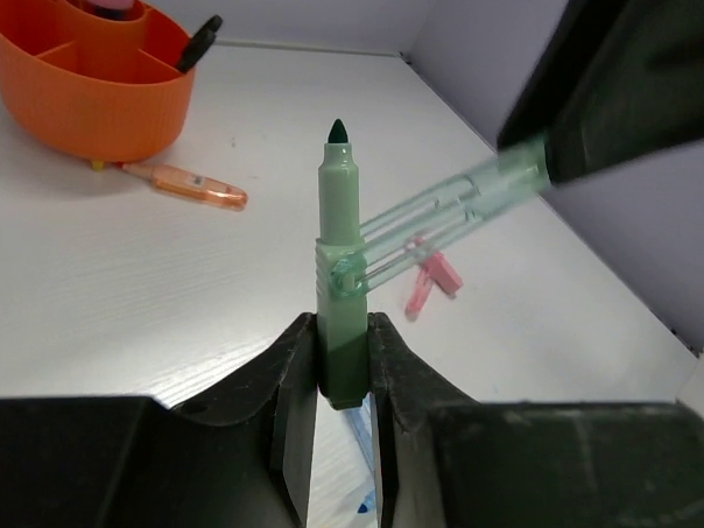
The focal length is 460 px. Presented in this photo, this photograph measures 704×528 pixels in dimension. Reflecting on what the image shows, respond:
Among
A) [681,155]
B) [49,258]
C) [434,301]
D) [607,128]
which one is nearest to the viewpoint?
[607,128]

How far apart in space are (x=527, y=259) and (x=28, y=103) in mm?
547

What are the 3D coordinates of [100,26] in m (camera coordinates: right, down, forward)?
(-0.185, -0.175, 0.340)

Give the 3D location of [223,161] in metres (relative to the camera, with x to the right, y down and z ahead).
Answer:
(-0.132, -0.105, 0.471)

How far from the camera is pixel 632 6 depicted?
0.367 feet

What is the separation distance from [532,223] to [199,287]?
1.626 ft

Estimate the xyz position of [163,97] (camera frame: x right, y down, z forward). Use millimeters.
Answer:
(-150, -133, 368)

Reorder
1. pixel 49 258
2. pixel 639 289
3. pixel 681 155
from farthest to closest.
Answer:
pixel 639 289, pixel 681 155, pixel 49 258

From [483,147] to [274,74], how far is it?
35.7 centimetres

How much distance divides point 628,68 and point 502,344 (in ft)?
1.279

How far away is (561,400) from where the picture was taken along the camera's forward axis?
0.454 metres

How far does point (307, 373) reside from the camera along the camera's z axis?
3.64 inches

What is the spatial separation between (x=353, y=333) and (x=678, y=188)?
70.2cm

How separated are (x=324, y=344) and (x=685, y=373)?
66.1 cm

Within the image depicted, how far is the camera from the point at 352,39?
2.577ft

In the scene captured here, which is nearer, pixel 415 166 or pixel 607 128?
pixel 607 128

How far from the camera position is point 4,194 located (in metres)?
0.346

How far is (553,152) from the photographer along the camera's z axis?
11.9 centimetres

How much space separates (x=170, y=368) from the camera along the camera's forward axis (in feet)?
1.030

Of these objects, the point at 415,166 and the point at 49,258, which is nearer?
the point at 49,258

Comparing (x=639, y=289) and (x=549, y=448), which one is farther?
(x=639, y=289)

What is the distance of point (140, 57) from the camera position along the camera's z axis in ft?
1.220

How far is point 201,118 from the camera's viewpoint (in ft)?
1.644
